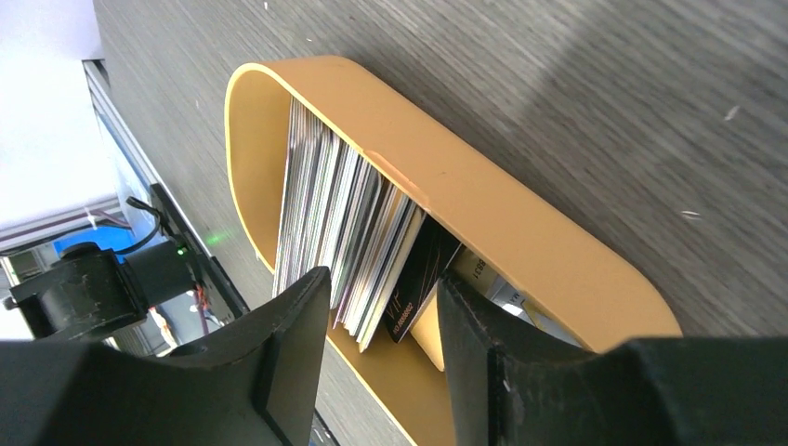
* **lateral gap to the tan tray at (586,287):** right: 5.2 cm
